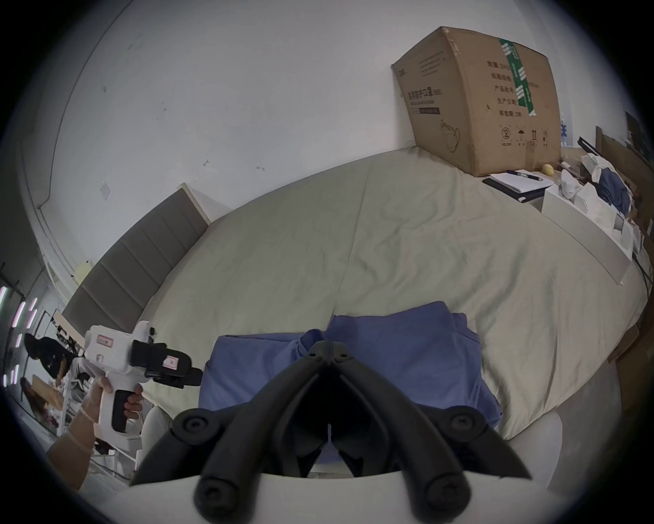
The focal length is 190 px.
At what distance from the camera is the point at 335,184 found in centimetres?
77.3

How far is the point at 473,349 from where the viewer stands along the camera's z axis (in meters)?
0.174

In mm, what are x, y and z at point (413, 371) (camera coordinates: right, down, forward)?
(102, 128, 191)

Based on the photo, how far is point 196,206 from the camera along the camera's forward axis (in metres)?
1.164

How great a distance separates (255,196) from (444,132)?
1.113m

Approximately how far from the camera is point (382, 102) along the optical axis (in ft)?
2.551

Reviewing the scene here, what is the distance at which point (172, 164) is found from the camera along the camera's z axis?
97.2cm

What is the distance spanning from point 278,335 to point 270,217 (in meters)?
0.551

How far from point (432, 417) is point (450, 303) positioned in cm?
23.7

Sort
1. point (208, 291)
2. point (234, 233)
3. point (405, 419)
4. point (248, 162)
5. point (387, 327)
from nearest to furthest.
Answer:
point (405, 419), point (387, 327), point (208, 291), point (234, 233), point (248, 162)

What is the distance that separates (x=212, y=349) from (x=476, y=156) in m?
0.865

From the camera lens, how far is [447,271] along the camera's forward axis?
276mm

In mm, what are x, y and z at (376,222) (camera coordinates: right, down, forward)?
(118, -94, 445)

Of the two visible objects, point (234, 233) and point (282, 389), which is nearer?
point (282, 389)

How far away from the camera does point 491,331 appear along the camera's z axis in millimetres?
181

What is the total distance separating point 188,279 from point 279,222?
43.3 centimetres

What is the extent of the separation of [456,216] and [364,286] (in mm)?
267

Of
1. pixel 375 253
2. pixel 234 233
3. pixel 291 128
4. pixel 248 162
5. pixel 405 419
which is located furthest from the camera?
pixel 248 162

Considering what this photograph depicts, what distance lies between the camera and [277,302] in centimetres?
36.7

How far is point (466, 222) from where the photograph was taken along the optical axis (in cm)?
33.4

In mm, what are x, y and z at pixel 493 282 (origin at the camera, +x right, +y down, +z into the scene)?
(254, 31, 224)

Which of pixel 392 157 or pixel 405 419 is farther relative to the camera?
pixel 392 157

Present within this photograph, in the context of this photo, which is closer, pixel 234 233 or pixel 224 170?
pixel 234 233
